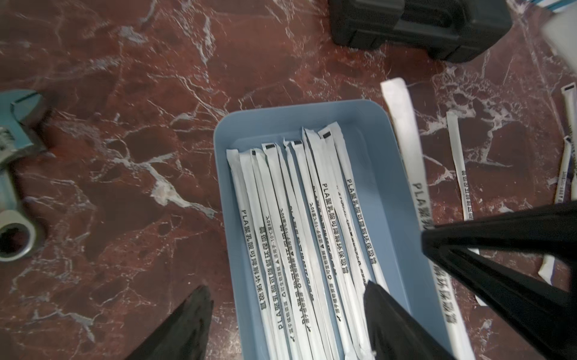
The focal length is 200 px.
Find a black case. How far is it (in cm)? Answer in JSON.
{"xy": [455, 28], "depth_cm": 26.8}
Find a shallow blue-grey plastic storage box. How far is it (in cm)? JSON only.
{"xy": [249, 128], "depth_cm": 21.5}
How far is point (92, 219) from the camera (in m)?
0.190
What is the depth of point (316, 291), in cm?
20.0
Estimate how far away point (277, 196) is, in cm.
21.2
